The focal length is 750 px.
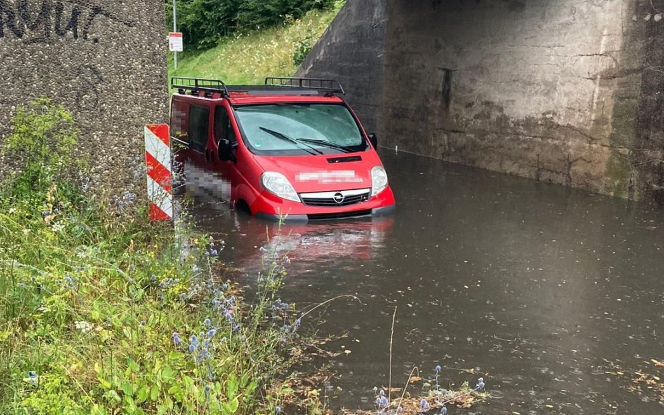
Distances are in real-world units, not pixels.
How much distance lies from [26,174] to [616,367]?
5.14 meters

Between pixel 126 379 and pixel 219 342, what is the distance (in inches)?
24.3

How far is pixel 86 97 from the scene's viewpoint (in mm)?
7112

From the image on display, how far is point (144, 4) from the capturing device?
717 centimetres

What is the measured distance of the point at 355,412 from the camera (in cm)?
434

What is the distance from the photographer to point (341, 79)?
65.5 ft

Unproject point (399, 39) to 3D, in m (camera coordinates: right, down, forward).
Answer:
(1.57, -3.92, 17.42)

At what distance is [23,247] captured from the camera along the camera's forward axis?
17.8 ft

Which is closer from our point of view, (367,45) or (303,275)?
(303,275)

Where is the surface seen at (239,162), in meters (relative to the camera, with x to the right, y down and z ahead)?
(-1.25, -0.60, 10.08)

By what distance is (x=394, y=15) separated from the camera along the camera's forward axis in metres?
17.6

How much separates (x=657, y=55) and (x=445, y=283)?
18.4 feet

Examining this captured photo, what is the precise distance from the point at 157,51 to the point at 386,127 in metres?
11.3

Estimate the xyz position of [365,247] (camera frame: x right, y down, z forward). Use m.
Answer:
(0.38, 0.45, 8.50)

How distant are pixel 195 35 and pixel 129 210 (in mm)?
41757

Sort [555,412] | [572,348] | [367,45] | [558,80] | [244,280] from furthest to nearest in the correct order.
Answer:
[367,45] → [558,80] → [244,280] → [572,348] → [555,412]

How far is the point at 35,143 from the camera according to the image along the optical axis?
6799mm

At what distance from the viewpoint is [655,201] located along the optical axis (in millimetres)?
10762

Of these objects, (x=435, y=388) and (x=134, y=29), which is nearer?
(x=435, y=388)

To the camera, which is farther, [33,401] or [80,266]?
[80,266]

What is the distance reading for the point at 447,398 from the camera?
174 inches

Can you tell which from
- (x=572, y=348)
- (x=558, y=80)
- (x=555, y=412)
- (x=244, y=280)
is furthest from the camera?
(x=558, y=80)

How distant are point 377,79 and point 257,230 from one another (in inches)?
394
